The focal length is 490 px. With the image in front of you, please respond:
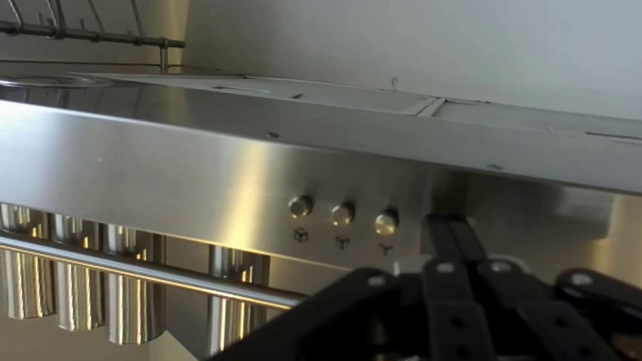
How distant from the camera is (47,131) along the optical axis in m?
0.224

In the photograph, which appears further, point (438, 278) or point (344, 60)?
point (344, 60)

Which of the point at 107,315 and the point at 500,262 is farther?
the point at 107,315

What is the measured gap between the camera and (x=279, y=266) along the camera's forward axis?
0.238m

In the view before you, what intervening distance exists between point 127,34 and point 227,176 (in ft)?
1.521

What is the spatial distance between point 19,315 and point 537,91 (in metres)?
0.565

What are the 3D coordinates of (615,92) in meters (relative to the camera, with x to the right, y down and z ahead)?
(0.352, -0.106, 0.564)

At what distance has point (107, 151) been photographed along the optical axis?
21.7 cm

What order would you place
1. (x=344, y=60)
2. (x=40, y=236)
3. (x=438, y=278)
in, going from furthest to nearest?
(x=344, y=60), (x=40, y=236), (x=438, y=278)

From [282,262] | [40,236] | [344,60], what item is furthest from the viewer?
[344,60]

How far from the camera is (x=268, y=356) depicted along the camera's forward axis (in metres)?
0.093

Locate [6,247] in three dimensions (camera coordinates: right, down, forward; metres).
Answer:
(-0.165, 0.035, 0.267)

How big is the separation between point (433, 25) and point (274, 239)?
1.632ft

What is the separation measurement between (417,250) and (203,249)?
11.6 cm

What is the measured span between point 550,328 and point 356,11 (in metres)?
0.605

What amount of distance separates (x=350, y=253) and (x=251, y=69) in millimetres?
547

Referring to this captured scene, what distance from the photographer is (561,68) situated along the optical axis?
57.8 centimetres

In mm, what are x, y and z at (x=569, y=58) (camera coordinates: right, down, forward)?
(300, -148, 575)

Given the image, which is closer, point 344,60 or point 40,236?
point 40,236

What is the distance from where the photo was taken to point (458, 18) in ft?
1.988

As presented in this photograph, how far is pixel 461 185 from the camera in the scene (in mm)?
176

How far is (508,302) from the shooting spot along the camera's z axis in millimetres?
106

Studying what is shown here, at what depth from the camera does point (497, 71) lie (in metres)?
0.601
